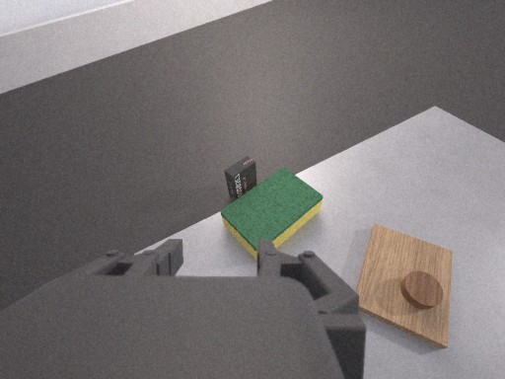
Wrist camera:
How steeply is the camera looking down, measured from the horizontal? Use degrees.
51
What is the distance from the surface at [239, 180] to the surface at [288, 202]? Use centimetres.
6.9
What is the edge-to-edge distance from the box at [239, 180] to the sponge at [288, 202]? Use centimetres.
1.4
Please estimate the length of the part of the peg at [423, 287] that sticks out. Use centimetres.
1.3
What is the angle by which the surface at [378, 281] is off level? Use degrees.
0
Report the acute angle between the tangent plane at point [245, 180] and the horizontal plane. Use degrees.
90
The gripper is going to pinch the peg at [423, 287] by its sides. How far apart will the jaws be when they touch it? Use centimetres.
3.5
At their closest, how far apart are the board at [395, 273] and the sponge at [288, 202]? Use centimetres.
6.8
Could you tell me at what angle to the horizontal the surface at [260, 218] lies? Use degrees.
0
